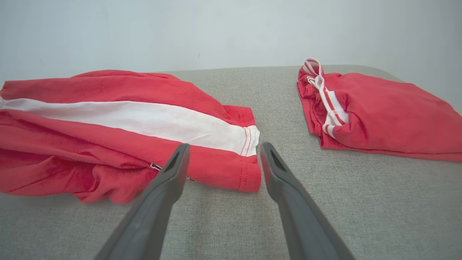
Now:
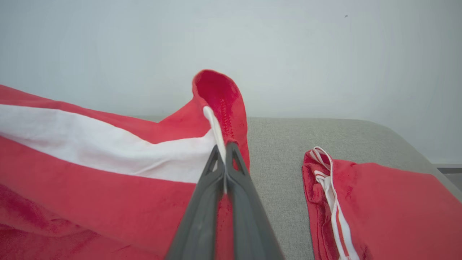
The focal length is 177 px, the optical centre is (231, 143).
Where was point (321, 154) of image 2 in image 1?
[312, 64]
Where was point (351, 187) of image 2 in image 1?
[336, 81]
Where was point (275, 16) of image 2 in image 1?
out of view
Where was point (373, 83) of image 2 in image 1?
[363, 36]
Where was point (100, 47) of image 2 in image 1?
[112, 16]
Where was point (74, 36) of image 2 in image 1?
[89, 7]
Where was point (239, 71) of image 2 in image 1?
[238, 30]
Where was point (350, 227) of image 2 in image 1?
[335, 91]
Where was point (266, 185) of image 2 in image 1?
[266, 94]
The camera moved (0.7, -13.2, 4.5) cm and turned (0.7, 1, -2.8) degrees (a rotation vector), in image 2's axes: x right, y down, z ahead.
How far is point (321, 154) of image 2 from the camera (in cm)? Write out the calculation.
Match in image 1: (312, 64)
Lens distortion: small
Without the rotation = (312, 64) rotated by (-0.7, -1, 2.8) degrees = (312, 71)
Parallax in y = 71 − 154 = -83 px
Pixels from centre = 71 − 143 = -72 px
Depth = (focal length × move down − pixels from centre × move ahead) ÷ parallax = (177 × (-13.2) − (-72) × 4.5) ÷ (-83) = (-2336.4 − (-324)) ÷ (-83) = -2012.4 ÷ (-83) = 24.2 cm
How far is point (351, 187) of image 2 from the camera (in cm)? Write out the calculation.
Match in image 1: (336, 81)
Lens distortion: small
Without the rotation = (336, 81) rotated by (-0.7, -1, 2.8) degrees = (334, 89)
Parallax in y = 89 − 187 = -98 px
Pixels from centre = 89 − 143 = -54 px
Depth = (focal length × move down − pixels from centre × move ahead) ÷ parallax = (177 × (-13.2) − (-54) × 4.5) ÷ (-98) = (-2336.4 − (-243)) ÷ (-98) = -2093.4 ÷ (-98) = 21.4 cm
